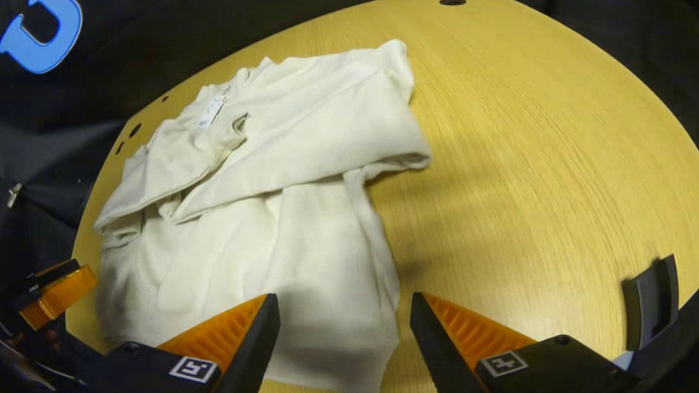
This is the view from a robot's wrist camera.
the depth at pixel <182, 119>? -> Depth: 428 millimeters.
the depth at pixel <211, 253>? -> Depth: 243 millimeters.
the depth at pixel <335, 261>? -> Depth: 198 millimeters.
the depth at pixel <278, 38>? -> Depth: 511 millimeters.
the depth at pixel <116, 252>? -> Depth: 320 millimeters.
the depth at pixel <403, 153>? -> Depth: 201 millimeters.
